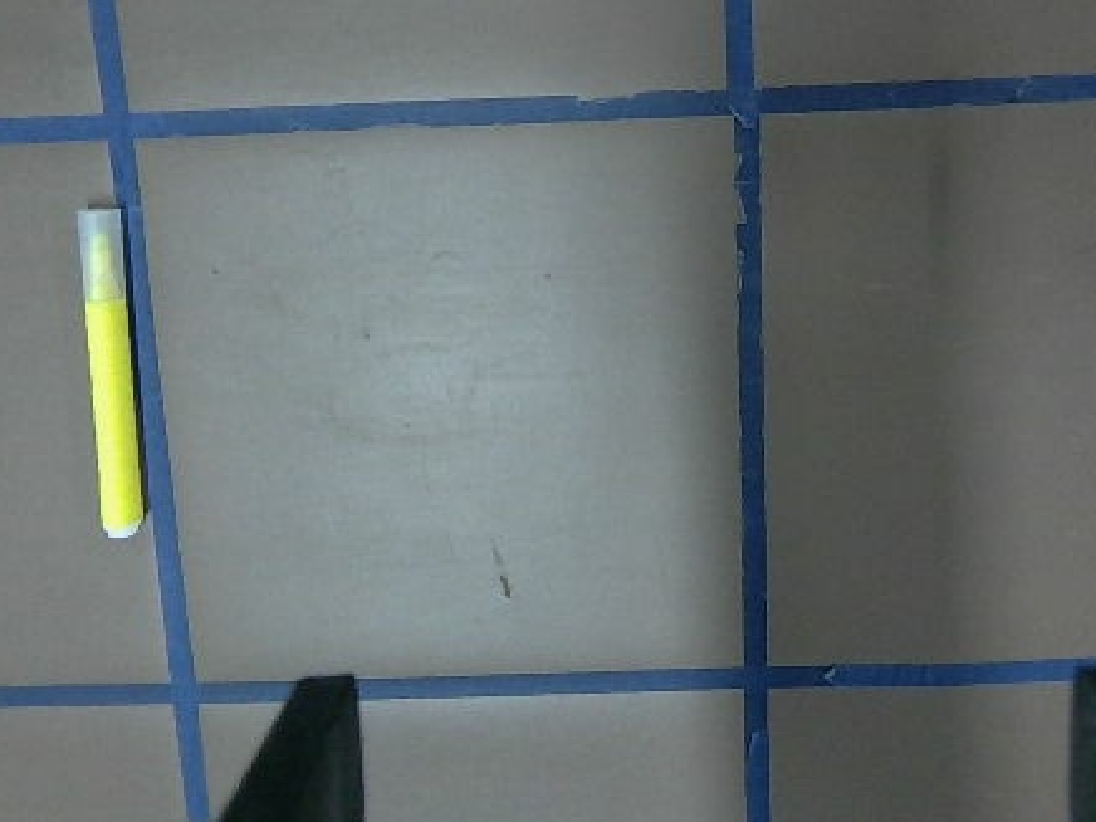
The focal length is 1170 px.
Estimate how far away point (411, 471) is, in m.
0.47
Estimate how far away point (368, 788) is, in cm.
50.3
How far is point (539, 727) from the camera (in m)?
0.50
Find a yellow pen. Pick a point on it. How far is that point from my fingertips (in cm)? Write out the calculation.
Where the fingertips would meet: pixel (708, 696), depth ≈ 16.0 cm
Yellow pen: pixel (111, 378), depth ≈ 45.9 cm
Forward = object depth - fingertip depth = 45.9 - 16.0 = 29.9 cm
Right of the fingertips ≈ -21.1 cm
Down from the fingertips ≈ -1.8 cm
Distance = √(forward² + right² + down²) = √(29.9² + (-21.1)² + (-1.8)²) = 36.6 cm
